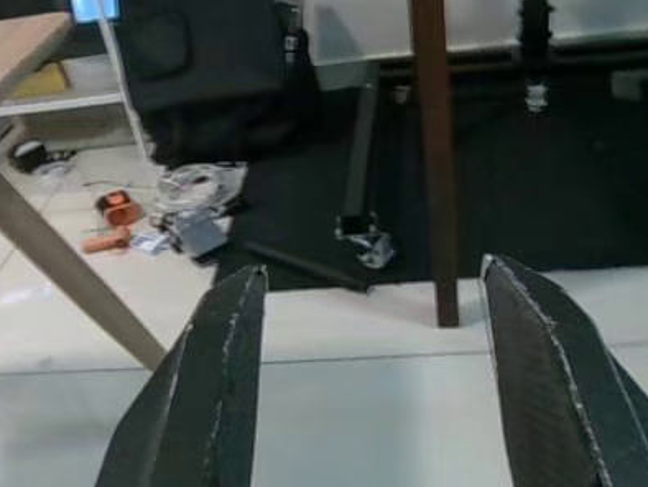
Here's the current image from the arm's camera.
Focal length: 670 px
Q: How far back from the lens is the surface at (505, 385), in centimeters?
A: 9.5 centimeters
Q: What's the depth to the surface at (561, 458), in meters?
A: 0.078 meters
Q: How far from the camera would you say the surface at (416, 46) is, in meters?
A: 0.821 meters
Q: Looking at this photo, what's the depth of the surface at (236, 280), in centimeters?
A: 10.5 centimeters
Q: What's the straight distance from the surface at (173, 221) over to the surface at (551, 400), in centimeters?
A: 145.7 centimeters
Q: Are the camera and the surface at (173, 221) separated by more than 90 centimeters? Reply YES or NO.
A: YES
